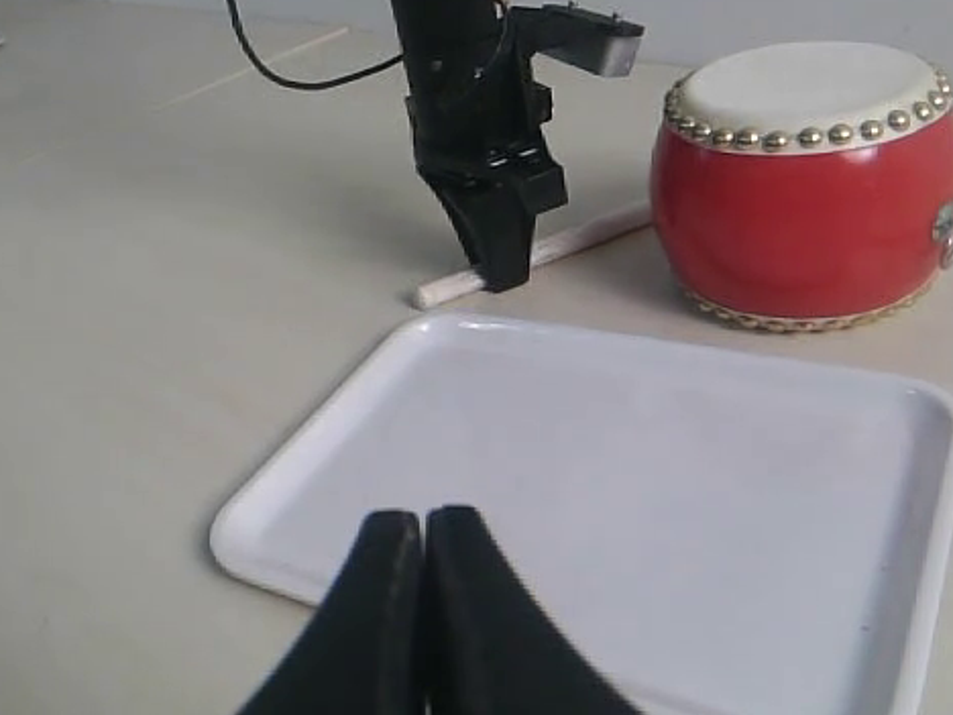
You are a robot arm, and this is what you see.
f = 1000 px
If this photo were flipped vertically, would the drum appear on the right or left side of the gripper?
right
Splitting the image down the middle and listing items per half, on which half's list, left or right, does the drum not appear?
left
